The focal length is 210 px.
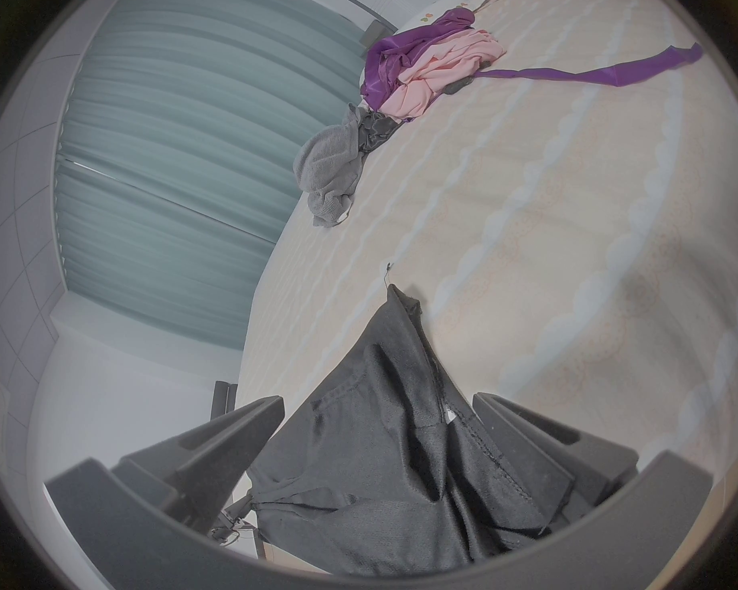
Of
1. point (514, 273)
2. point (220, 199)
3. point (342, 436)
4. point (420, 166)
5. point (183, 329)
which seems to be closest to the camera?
point (514, 273)

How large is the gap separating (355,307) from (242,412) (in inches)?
7.00

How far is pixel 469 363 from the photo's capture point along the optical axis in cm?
11.5

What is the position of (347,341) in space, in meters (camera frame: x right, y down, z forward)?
(-0.025, 0.053, 0.231)

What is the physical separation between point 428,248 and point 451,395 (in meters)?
0.118

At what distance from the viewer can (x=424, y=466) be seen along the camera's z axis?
96 mm

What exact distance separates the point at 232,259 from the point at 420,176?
6.132ft

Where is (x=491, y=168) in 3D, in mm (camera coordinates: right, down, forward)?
(101, -105, 140)

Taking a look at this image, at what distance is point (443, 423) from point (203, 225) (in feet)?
6.363

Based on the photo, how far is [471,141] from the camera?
166 millimetres

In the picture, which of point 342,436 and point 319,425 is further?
point 319,425

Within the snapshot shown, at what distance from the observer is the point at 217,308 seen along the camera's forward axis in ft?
6.151

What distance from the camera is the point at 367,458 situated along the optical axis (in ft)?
0.429

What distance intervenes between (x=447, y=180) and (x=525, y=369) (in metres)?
0.175

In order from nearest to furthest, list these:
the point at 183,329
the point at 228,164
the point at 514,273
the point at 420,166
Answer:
the point at 514,273
the point at 420,166
the point at 228,164
the point at 183,329

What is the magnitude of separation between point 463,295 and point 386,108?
1.247 feet

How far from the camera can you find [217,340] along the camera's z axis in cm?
215.2

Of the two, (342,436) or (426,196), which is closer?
(342,436)

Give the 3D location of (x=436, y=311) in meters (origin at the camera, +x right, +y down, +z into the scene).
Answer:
(0.050, 0.012, 0.147)

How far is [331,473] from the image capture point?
0.150 metres

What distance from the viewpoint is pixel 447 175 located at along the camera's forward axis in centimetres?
18.1

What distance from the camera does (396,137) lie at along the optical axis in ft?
1.039

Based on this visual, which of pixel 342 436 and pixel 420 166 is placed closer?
pixel 342 436
